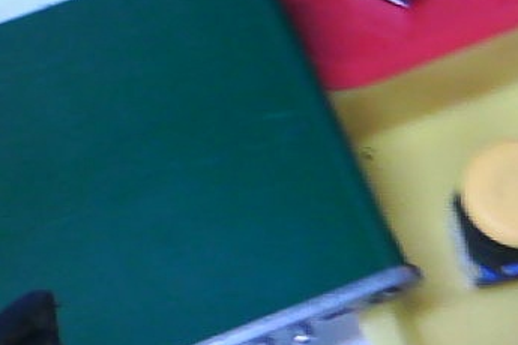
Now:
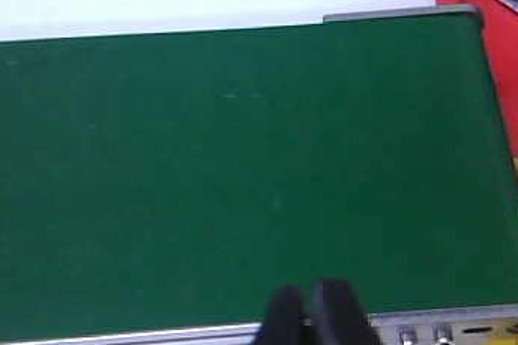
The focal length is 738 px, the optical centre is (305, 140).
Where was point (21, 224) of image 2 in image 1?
out of view
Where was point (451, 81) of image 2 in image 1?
[238, 31]
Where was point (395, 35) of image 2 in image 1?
out of view
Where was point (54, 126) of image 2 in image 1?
out of view
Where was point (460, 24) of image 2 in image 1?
out of view
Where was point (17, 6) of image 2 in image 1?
out of view
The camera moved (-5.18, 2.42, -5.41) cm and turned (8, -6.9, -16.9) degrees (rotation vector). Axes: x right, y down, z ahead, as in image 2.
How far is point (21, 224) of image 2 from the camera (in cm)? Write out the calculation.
Match in image 1: out of view, so can't triangulate
Depth by eye ≈ 30.8 cm
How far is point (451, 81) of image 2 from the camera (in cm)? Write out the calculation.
Match in image 1: (238, 31)
Lens distortion: small
Without the rotation = (238, 31) rotated by (-8, 6.9, 16.9) degrees = (345, 132)
Shift in x = 345 − 451 = -106 px
Pixels from centre = 345 − 305 = 40 px
Depth = (focal length × move right − pixels from centre × move ahead) / shift = (738 × (-5.18) − 40 × (-5.41)) / (-106) = (-3822.84 − (-216.4)) / (-106) = -3606.44 / (-106) = 34.0 cm
